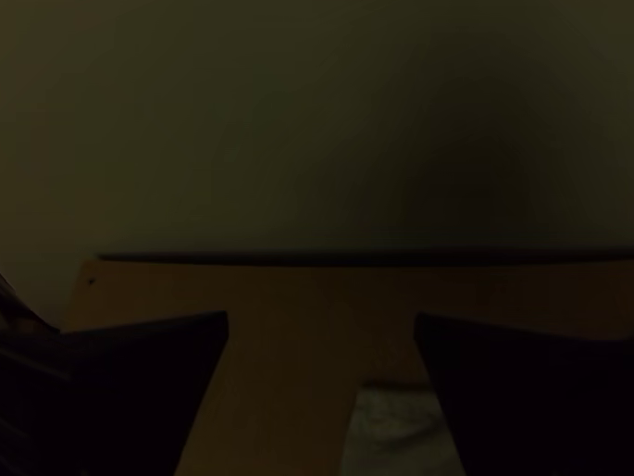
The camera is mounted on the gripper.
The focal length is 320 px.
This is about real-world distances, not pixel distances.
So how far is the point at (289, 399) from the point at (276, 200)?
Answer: 15.8 centimetres
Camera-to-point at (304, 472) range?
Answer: 18.6 centimetres
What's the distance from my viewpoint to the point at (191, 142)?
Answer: 20.1 centimetres
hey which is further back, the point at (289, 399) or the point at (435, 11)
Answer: the point at (289, 399)
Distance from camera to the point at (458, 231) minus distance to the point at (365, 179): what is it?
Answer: 5.8 centimetres
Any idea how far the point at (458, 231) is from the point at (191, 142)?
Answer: 25.4 centimetres
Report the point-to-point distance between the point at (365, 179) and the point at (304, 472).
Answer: 22.6 centimetres
